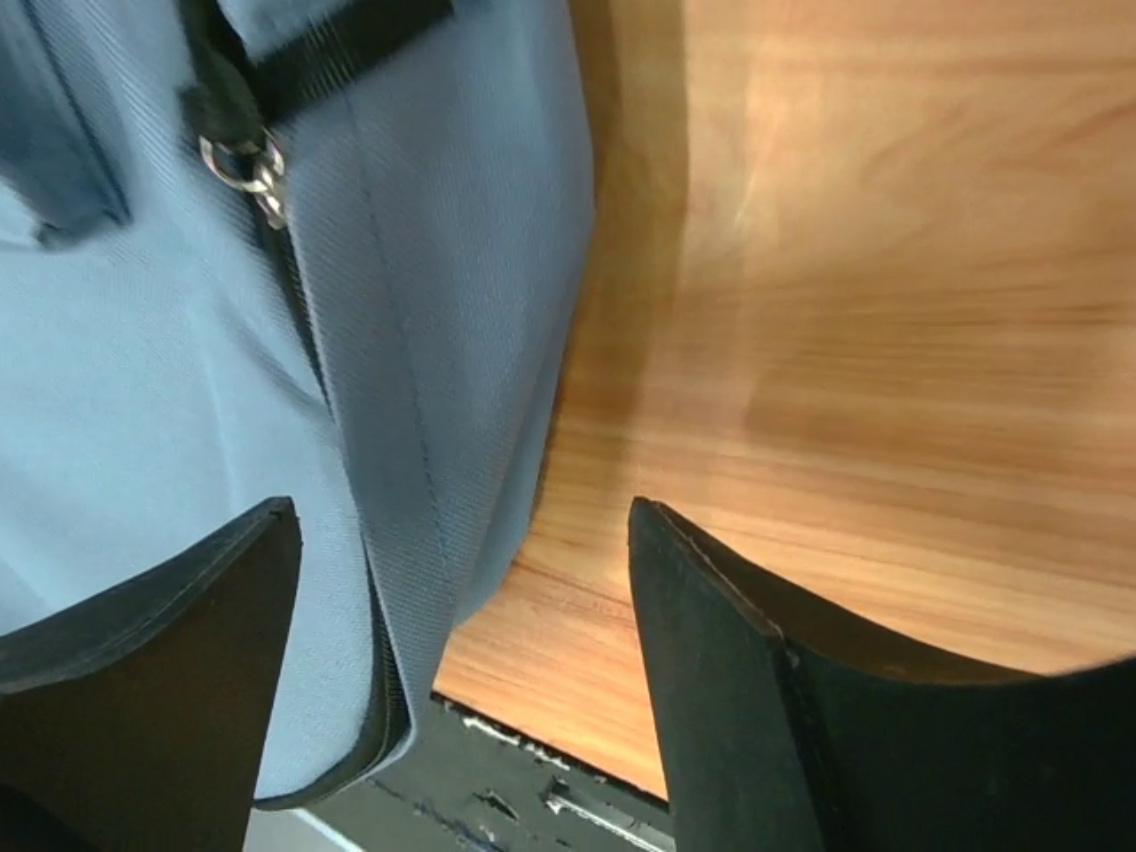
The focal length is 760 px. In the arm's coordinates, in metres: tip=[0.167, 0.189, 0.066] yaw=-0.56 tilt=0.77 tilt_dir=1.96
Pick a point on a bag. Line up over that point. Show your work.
Bag: pixel (153, 247)
Spot straight below the gripper: (439, 509)
Offset right in the image ≈ -0.054 m
Offset up in the image ≈ 0.048 m
Image right, in the arm's axes = (cos(yaw), sin(yaw)) = (cos(-0.56), sin(-0.56)) = (0.847, -0.531)
Image up, in the arm's axes = (-sin(yaw), cos(yaw)) = (0.531, 0.847)
Move = offset right * image right + offset up * image up = -0.054 * (0.847, -0.531) + 0.048 * (0.531, 0.847) = (-0.020, 0.069) m
Target = tip + move = (0.167, 0.189) + (-0.020, 0.069) = (0.147, 0.258) m
Length of the move = sqrt((-0.020)^2 + 0.069^2) = 0.072 m
Already lined up (within 0.02 m)? 0.072 >= 0.02, so no
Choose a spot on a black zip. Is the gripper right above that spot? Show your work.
Black zip: pixel (247, 96)
Spot straight below the gripper: (439, 509)
Offset right in the image ≈ -0.018 m
Offset up in the image ≈ 0.076 m
Image right, in the arm's axes = (cos(yaw), sin(yaw)) = (cos(-0.56), sin(-0.56)) = (0.847, -0.531)
Image up, in the arm's axes = (-sin(yaw), cos(yaw)) = (0.531, 0.847)
Move = offset right * image right + offset up * image up = -0.018 * (0.847, -0.531) + 0.076 * (0.531, 0.847) = (0.025, 0.074) m
Target = tip + move = (0.167, 0.189) + (0.025, 0.074) = (0.192, 0.263) m
Length of the move = sqrt(0.025^2 + 0.074^2) = 0.078 m
Lined up (within 0.02 m)? 0.078 >= 0.02, so no
